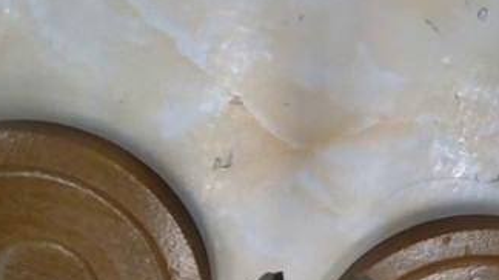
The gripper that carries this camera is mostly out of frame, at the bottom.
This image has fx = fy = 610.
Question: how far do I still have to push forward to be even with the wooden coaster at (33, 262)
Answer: Roughly 2.8 centimetres.

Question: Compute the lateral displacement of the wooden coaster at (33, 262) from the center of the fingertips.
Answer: 9.2 centimetres left.

